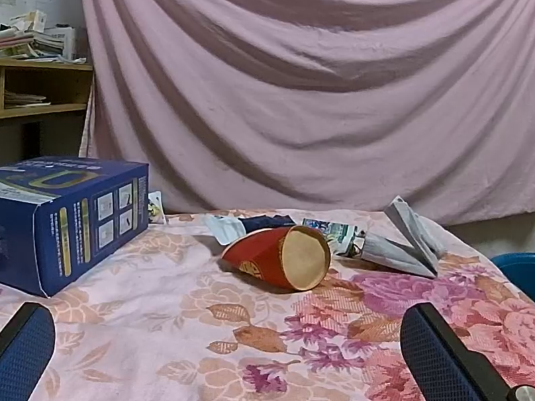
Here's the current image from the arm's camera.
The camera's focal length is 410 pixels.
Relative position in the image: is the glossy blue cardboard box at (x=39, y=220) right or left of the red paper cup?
Left
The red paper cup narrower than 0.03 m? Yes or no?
No
